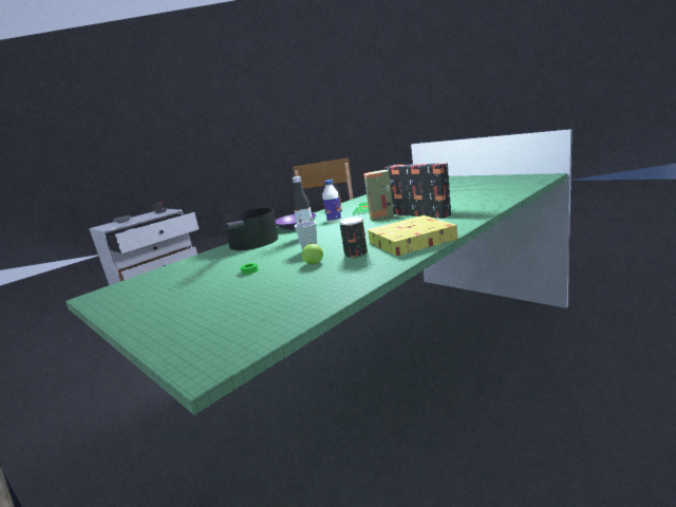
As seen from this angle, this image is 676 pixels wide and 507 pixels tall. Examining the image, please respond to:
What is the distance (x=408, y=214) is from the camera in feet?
5.320

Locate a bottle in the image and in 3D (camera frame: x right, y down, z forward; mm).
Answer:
(332, 204), at (-24, -202, 1669)

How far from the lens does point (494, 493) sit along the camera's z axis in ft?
3.959

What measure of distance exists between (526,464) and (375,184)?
1.085 m

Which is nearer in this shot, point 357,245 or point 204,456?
point 357,245

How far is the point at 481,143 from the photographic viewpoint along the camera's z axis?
7.147 feet

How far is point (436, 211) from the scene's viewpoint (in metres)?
1.515

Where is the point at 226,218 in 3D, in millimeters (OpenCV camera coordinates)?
(-440, -140, 1597)

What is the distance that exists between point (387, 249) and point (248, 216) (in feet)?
2.246

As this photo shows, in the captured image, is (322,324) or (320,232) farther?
(320,232)

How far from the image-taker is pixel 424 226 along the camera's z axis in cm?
127.8

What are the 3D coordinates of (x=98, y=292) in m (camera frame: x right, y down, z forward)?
(-0.771, 0.124, 1.304)

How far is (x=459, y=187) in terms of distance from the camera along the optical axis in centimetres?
200.8

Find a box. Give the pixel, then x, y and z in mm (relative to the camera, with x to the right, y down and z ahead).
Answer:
(378, 195), at (161, -227, 1599)

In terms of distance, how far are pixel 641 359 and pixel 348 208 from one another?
55.00 inches

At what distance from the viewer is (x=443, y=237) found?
4.041 feet

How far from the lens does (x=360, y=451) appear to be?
143.9cm

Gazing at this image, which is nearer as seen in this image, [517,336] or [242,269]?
[242,269]

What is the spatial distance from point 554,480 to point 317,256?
38.62 inches

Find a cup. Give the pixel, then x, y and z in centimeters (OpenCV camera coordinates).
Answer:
(306, 232), at (-10.2, -6.7, 132.3)
